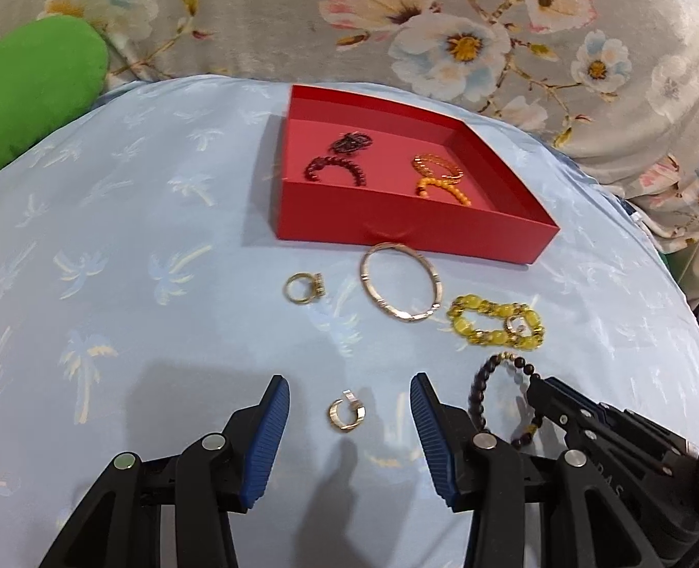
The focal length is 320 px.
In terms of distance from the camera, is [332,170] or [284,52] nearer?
[332,170]

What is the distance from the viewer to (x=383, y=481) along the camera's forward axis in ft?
0.430

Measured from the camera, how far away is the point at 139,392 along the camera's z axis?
0.416 feet

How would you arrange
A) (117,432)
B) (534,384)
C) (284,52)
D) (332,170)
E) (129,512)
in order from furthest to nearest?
(284,52)
(332,170)
(534,384)
(117,432)
(129,512)

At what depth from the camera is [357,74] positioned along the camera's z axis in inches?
18.93

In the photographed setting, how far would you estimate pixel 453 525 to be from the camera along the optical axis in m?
0.119

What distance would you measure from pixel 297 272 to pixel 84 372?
145 mm

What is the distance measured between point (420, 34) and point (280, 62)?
0.245 meters

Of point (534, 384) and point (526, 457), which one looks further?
point (534, 384)

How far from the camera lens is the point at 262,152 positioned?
11.30 inches

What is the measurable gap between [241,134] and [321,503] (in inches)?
13.18

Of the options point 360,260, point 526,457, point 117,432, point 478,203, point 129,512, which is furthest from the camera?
point 478,203

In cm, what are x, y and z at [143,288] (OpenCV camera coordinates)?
(-12.5, 0.1, 16.4)

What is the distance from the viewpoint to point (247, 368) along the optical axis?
0.153m

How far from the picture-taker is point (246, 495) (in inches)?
2.38

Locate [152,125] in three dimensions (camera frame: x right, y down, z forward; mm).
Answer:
(-231, -190, 286)

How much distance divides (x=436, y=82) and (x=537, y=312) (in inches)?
19.02

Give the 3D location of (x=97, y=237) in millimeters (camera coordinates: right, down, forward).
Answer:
(-184, -37, 176)

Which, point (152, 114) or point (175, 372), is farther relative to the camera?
point (152, 114)

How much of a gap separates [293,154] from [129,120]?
229 millimetres

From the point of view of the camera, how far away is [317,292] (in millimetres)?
191

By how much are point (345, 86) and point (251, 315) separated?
44.7 centimetres

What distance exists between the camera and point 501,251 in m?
0.249
